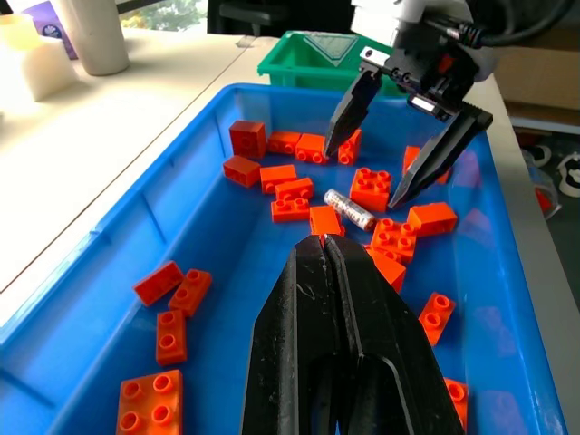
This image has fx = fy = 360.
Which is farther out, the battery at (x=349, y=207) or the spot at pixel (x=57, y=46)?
spot at pixel (x=57, y=46)
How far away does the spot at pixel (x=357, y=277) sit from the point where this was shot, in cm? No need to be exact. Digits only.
7
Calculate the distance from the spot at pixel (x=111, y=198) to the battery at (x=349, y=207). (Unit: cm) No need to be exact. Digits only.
20
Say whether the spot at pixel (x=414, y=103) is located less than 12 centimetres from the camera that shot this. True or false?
false
